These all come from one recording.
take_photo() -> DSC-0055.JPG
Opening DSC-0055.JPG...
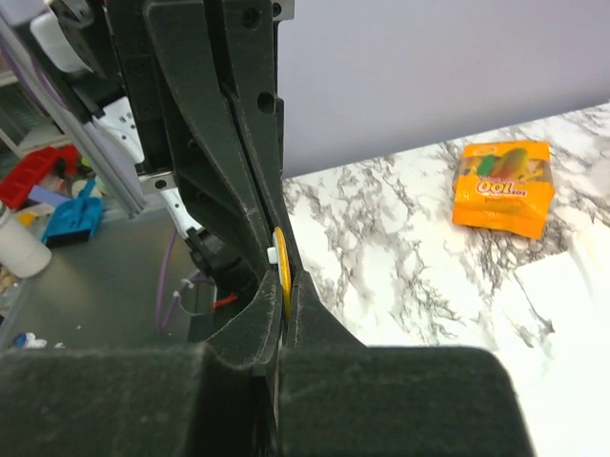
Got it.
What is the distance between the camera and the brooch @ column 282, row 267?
144 millimeters.
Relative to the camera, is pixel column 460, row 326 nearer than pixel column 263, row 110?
No.
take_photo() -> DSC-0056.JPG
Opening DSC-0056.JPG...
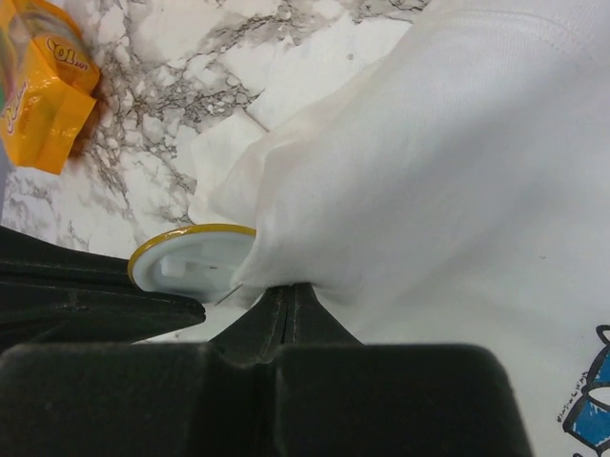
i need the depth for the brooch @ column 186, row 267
108 millimeters.
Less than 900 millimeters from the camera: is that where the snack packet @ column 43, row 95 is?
Yes.
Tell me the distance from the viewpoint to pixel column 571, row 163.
164 millimeters.
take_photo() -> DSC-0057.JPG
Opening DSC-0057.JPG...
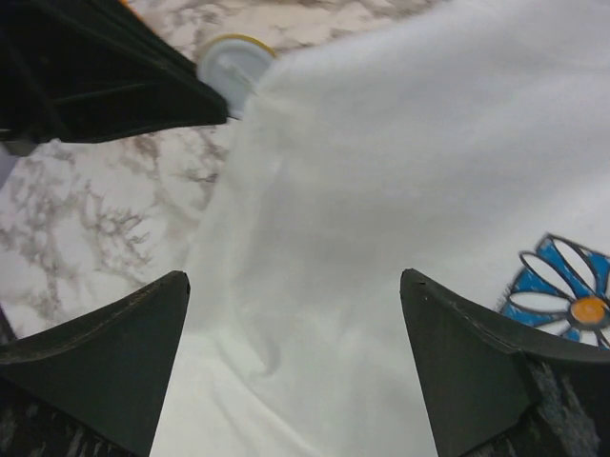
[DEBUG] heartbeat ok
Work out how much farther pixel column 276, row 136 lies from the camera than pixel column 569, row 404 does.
306 millimeters.
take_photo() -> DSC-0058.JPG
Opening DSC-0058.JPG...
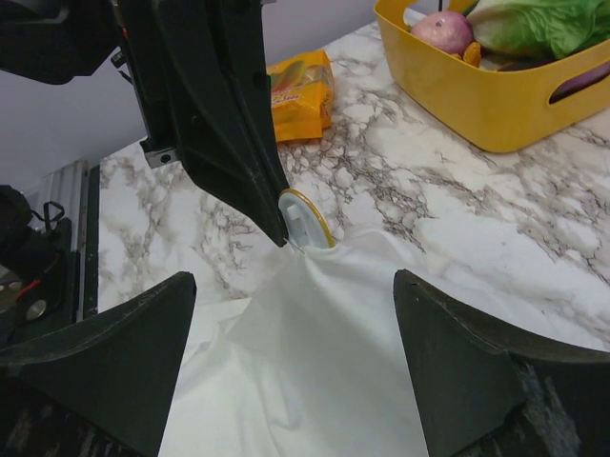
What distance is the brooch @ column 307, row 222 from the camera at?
170 millimeters.
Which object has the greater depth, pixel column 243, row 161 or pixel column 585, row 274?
Pixel column 585, row 274.
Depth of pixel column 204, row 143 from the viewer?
205 millimeters.
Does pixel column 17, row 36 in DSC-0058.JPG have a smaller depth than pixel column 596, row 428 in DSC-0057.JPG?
No.
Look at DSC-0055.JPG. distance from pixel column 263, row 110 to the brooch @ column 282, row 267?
70 millimeters.
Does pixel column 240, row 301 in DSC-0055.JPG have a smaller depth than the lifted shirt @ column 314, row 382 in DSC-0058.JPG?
No.
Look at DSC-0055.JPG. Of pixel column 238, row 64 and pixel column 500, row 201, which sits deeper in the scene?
Pixel column 500, row 201.
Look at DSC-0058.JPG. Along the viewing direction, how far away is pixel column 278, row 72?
603 millimeters.
